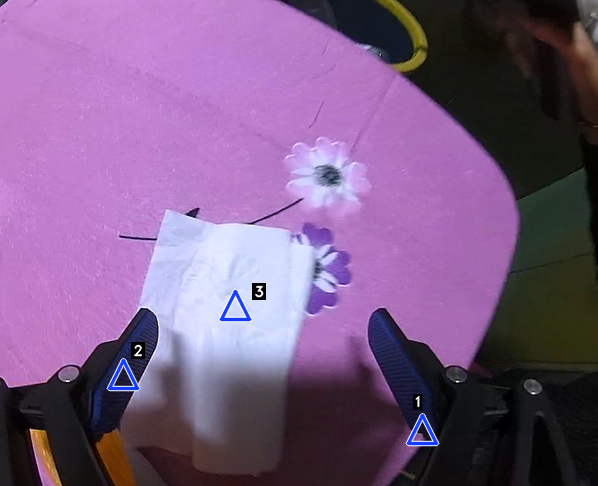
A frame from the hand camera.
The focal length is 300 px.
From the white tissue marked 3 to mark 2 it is 7.4 cm.
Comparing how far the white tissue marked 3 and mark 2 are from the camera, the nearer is mark 2.
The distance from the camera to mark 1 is 6.6 cm.
